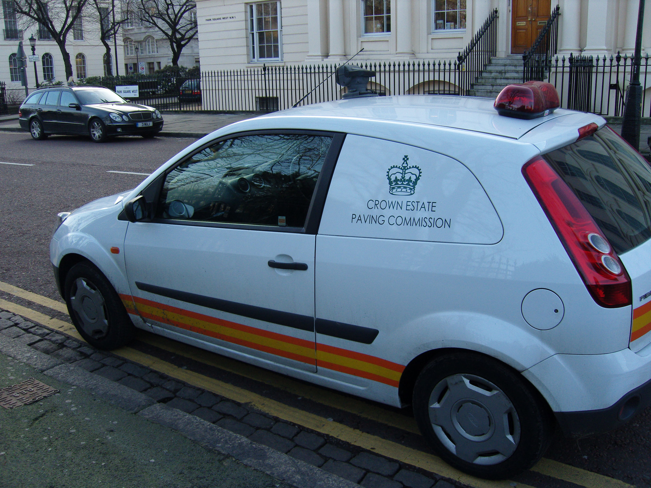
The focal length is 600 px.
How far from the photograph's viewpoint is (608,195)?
2.61 metres

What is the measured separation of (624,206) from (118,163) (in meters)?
11.7

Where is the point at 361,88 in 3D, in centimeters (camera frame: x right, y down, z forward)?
(24, -103, 398)

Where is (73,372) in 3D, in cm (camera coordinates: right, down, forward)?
(-164, 83, 390)

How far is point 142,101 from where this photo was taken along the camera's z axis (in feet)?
95.0

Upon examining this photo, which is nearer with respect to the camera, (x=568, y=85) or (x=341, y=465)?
(x=341, y=465)

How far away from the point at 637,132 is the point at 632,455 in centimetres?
900

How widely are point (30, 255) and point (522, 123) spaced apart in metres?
5.61

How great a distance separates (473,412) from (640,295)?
84 centimetres

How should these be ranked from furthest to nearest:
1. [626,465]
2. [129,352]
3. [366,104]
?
[129,352], [366,104], [626,465]

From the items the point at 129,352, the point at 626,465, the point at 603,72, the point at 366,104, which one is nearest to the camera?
the point at 626,465

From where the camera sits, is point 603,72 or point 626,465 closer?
point 626,465

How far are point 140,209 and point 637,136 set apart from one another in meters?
9.65

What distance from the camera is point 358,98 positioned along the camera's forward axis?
370 centimetres

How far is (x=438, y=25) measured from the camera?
19.9m

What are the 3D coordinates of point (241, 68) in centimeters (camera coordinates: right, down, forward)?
(-338, -708, 2423)

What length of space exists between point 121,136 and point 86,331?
52.2ft

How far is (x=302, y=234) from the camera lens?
2.95 meters

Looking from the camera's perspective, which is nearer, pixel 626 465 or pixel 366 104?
pixel 626 465

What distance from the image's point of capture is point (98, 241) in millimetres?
3900

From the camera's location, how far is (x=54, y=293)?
538cm

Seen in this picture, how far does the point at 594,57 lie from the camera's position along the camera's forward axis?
1672 cm

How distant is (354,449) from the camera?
9.88ft
